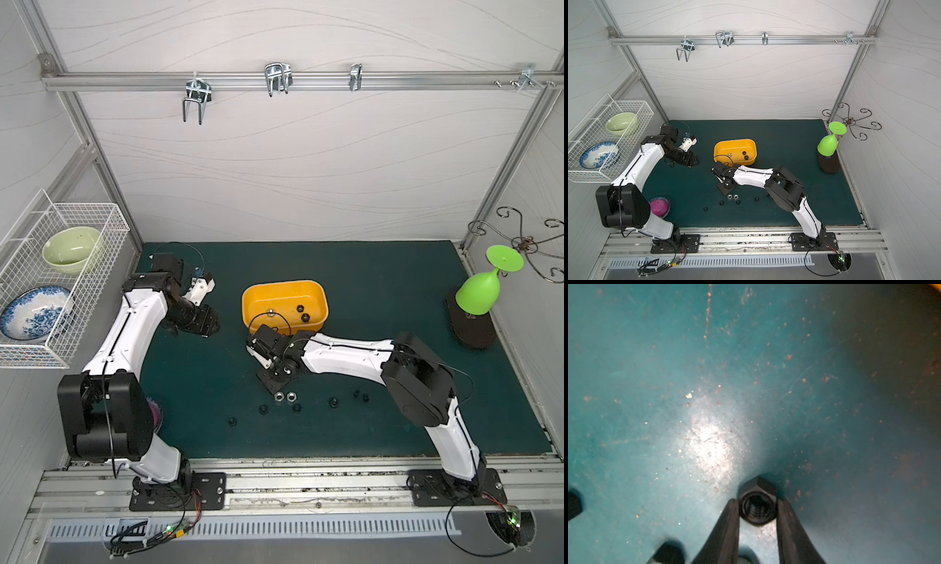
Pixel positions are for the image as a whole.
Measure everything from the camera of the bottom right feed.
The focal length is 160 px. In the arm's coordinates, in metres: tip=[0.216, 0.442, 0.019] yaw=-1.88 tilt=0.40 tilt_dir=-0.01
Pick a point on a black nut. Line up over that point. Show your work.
Black nut: at (756, 511)
Where the gripper would land: (754, 510)
Offset right in the picture ≈ 0.003 m
Offset up in the picture ≈ 0.002 m
Picture right, in the arm's axes = (cos(yaw), sin(yaw)) = (cos(-1.88), sin(-1.88)) = (-0.304, -0.953)
Picture up, in the arm's axes = (-sin(yaw), cos(yaw)) = (0.953, -0.304)
Move = offset right · picture right + offset up · picture up = 0.003 · (-0.304, -0.953) + 0.002 · (0.953, -0.304) = (0.001, -0.003) m
New position = tip + move = (0.216, 0.442) + (0.001, -0.003) = (0.217, 0.439) m
Length of the move = √(0.001² + (-0.003)²) = 0.003 m
Already lined up (within 0.02 m)? 0.003 < 0.02, so yes
